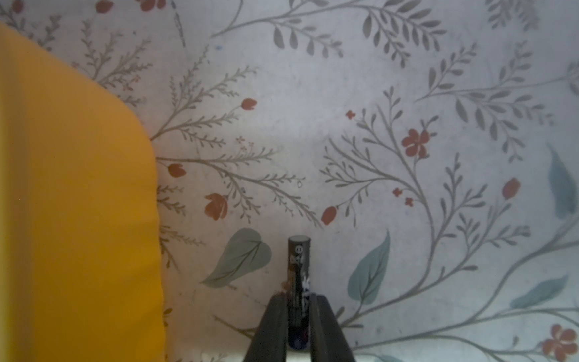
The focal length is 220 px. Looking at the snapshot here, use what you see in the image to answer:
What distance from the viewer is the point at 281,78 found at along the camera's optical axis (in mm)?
106

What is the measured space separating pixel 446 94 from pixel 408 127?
23mm

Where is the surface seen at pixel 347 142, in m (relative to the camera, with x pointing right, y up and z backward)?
(0.027, 0.017, -0.103)

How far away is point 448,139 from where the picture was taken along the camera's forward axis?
0.331 ft

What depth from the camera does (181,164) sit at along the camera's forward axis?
10.7cm

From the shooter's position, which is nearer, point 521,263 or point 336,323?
point 336,323

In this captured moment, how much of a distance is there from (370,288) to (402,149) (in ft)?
0.20

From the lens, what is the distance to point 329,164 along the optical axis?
4.07 inches

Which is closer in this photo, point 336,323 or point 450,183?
point 336,323

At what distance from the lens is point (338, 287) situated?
0.331ft

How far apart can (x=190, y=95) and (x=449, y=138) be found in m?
0.12

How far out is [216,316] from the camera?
0.340 feet

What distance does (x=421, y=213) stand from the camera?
100mm

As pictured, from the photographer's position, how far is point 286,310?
0.282 feet

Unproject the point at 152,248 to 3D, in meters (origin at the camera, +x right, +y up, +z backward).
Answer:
(-0.060, -0.028, -0.099)

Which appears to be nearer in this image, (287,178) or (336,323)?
(336,323)

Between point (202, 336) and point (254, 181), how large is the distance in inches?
2.80

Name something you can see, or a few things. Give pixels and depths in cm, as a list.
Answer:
- black battery (299,270): 8.9 cm
